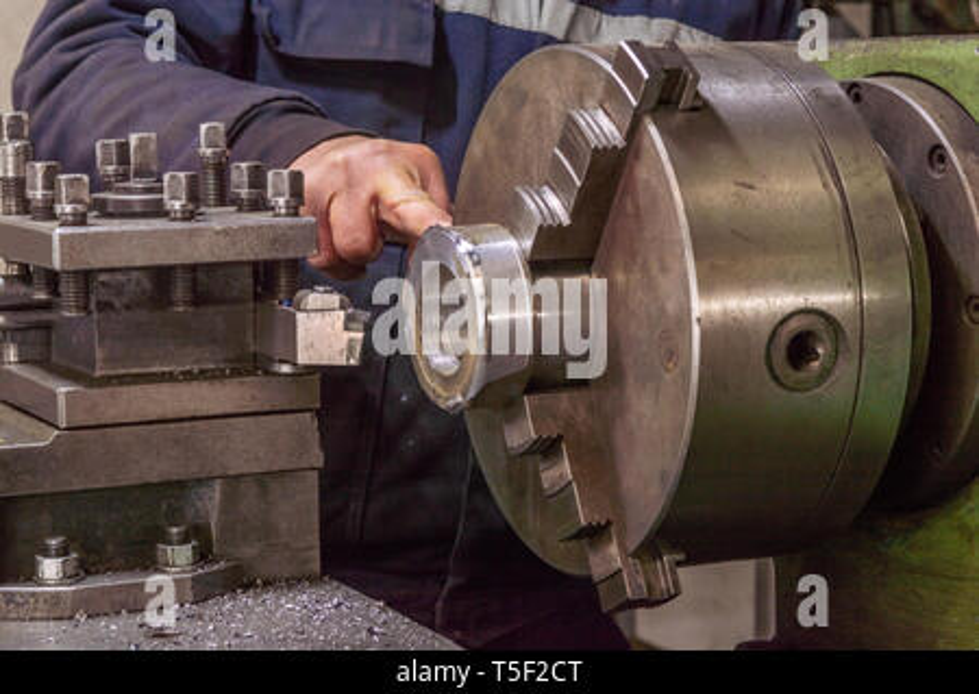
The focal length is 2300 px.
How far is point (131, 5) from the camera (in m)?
1.716
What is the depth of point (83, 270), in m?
1.216
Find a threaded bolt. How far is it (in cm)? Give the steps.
Pixel: (214, 164)
Opposite edges: (212, 122), (216, 205)
Span in the image = sqrt((216 - 212)^2 + (205 - 122)^2) = 83 px
Physical span ≈ 4.7 cm
Distance = focal length * physical span / span in the image = 2300 * 4.7 / 83 = 130.2 cm
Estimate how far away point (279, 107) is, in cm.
152.1
